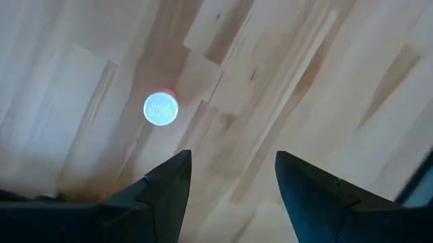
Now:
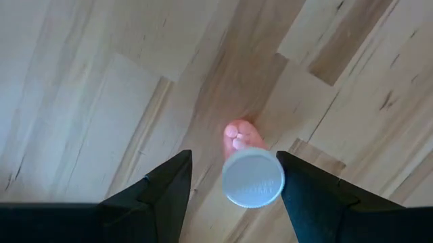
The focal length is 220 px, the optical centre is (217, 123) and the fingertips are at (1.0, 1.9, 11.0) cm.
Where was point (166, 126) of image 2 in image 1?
[113, 95]
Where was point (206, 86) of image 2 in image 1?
[139, 67]
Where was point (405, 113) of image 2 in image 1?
[266, 82]
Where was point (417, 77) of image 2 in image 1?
[269, 59]
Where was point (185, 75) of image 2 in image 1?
[125, 59]
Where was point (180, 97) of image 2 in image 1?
[122, 75]
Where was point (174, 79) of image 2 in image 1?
[117, 63]
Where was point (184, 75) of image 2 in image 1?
[124, 59]
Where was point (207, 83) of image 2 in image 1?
[139, 65]
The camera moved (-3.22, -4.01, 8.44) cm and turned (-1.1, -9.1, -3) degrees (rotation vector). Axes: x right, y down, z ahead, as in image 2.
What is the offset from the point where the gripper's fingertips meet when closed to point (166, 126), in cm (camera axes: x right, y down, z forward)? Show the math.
In image 1: (113, 95)
Lens distortion: small
Corrected for the turn = (113, 95) rotated by (1.1, 9.1, 3) degrees = (154, 88)
Shift in y = 88 - 126 = -38 px
Pixels from centre = 88 - 123 = -35 px
Depth = (focal length * move down - pixels from centre * move ahead) / shift = (220 * (-4.01) - (-35) * 8.44) / (-38) = (-882.2 - (-295.4)) / (-38) = -586.8 / (-38) = 15.4 cm
Right of the camera = (x - centre x) * depth / focal length = (166 - 217) * 15.4 / 220 = -3.6 cm
Down from the camera = (y - centre y) * depth / focal length = (126 - 123) * 15.4 / 220 = 0.2 cm
From the fingertips = (right, down, depth) - fingertips = (-3.6, 0.2, 15.4) - (1.0, 1.9, 11.0) = (-4.6, -1.7, 4.4) cm
Would the fingertips close on that exact spot? no
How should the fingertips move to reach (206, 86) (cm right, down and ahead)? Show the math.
In image 1: (139, 67)
Lens distortion: small
Corrected for the turn = (139, 67) rotated by (1.1, 9.1, 3) degrees = (179, 62)
Shift in x = 179 - 206 = -27 px
Pixels from centre = 179 - 217 = -38 px
Depth = (focal length * move right - pixels from centre * move ahead) / shift = (220 * (-3.22) - (-38) * 8.44) / (-27) = (-708.4 - (-320.72)) / (-27) = -387.68 / (-27) = 14.4 cm
Right of the camera = (x - centre x) * depth / focal length = (206 - 217) * 14.4 / 220 = -0.7 cm
Down from the camera = (y - centre y) * depth / focal length = (86 - 123) * 14.4 / 220 = -2.4 cm
From the fingertips = (right, down, depth) - fingertips = (-0.7, -2.4, 14.4) - (1.0, 1.9, 11.0) = (-1.7, -4.3, 3.4) cm
Would the fingertips close on that exact spot? no
